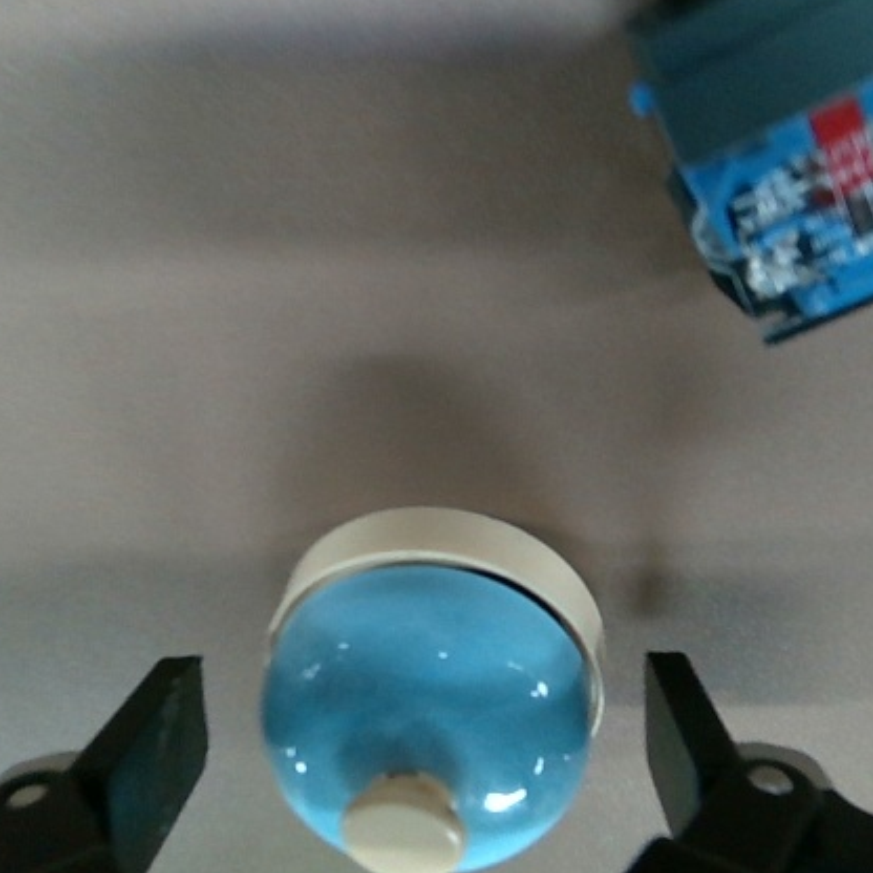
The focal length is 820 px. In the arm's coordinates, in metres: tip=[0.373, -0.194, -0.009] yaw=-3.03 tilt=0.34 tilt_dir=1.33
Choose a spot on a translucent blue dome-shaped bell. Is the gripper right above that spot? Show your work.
Translucent blue dome-shaped bell: at (433, 695)
Spot straight below the gripper: (423, 671)
Error right in the image ≈ 0.007 m
Error up in the image ≈ 0.028 m (measured in the arm's xy plane; from this camera angle, the point appears below the landing spot)
Image right, in the arm's axes = (cos(yaw), sin(yaw)) = (cos(-3.03), sin(-3.03)) = (-0.994, -0.111)
Image up, in the arm's axes = (-sin(yaw), cos(yaw)) = (0.111, -0.994)
Move = error right × image right + error up × image up = 0.007 × (-0.994, -0.111) + 0.028 × (0.111, -0.994) = (-0.004, -0.029) m
Target = tip + move = (0.373, -0.194) + (-0.004, -0.029) = (0.369, -0.223) m
Distance to move = √((-0.004)² + (-0.029)²) = 0.029 m
Lined up (within 0.02 m)? 0.029 ≥ 0.02, so no
